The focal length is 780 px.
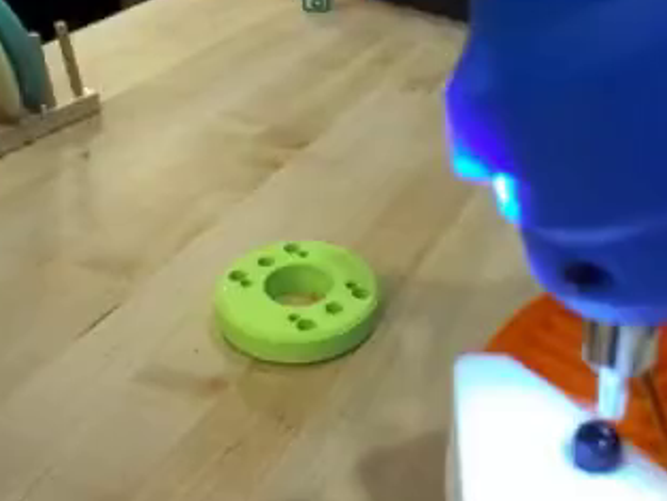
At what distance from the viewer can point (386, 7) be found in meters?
0.867

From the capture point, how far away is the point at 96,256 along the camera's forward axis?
0.486 m

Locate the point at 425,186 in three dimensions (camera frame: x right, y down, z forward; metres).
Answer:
(0.066, -0.045, 0.547)

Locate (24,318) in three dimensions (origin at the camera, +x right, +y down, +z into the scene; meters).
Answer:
(-0.165, 0.037, 0.441)

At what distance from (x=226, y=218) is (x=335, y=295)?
0.430 feet

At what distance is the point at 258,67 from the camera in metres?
0.727

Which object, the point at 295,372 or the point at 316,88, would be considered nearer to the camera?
the point at 295,372

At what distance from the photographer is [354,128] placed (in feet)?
2.044

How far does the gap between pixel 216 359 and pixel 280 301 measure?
4.9cm

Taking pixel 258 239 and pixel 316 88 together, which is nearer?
pixel 258 239

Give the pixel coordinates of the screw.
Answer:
[597,442]

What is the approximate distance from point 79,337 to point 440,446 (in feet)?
0.656

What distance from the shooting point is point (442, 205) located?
0.528 m

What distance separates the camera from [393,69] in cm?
72.2

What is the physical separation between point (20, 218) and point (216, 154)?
14.0 centimetres

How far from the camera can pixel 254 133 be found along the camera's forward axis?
0.617 meters

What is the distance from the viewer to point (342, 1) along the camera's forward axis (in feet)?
2.911

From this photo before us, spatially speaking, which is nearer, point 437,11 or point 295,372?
point 295,372
